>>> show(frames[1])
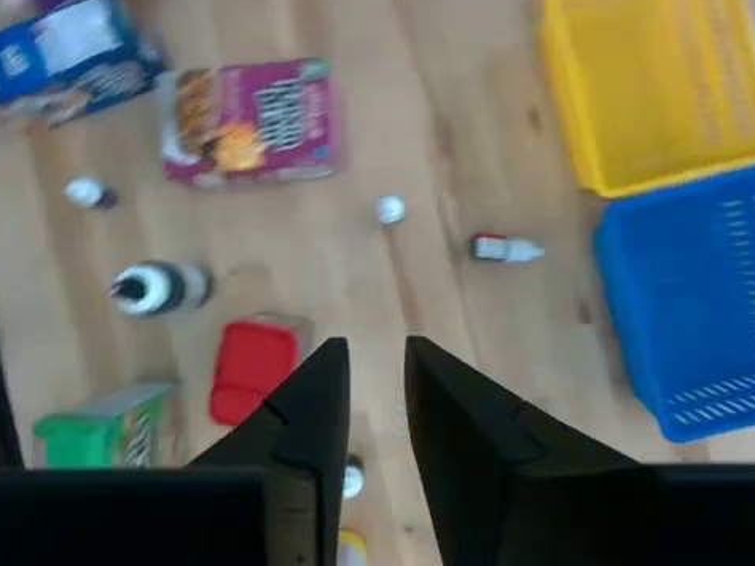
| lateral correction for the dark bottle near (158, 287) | 115 mm left. |
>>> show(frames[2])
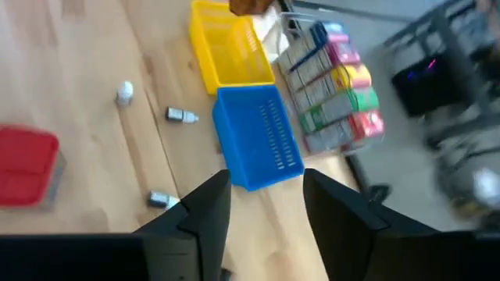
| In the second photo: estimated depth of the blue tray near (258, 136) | 441 mm. |
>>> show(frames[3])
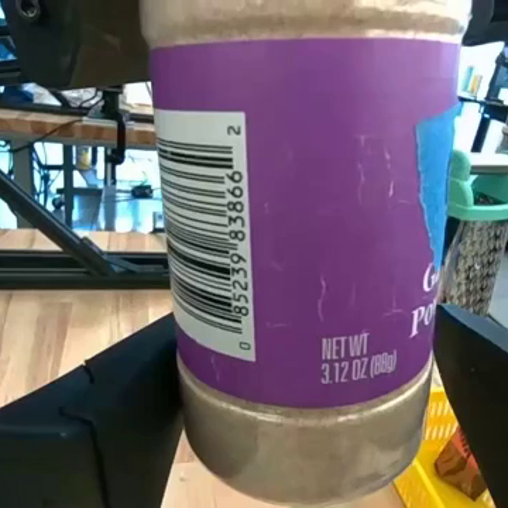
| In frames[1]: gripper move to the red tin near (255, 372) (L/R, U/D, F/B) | 59 mm left, 105 mm down, 175 mm forward. |
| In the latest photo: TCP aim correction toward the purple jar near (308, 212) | 7 mm left, 39 mm up. |
